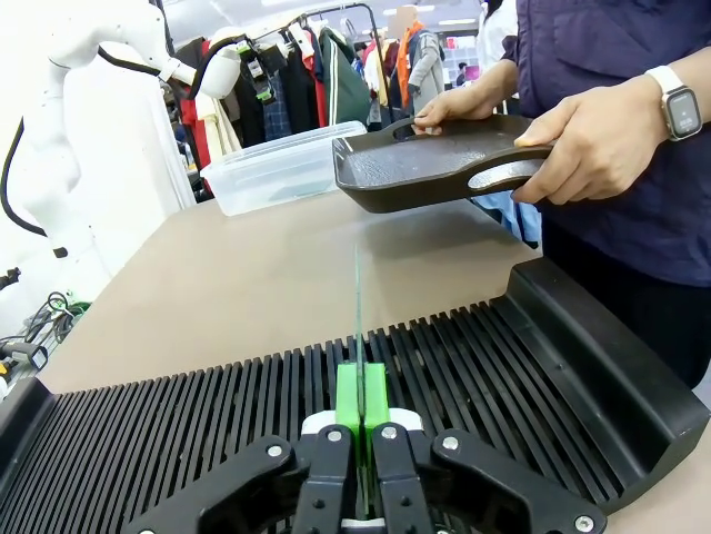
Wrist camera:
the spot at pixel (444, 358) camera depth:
257 millimeters
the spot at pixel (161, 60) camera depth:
751 millimeters
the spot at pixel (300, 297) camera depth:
397 millimeters
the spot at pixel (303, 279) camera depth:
432 millimeters
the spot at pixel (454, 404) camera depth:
221 millimeters
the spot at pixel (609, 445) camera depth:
159 millimeters
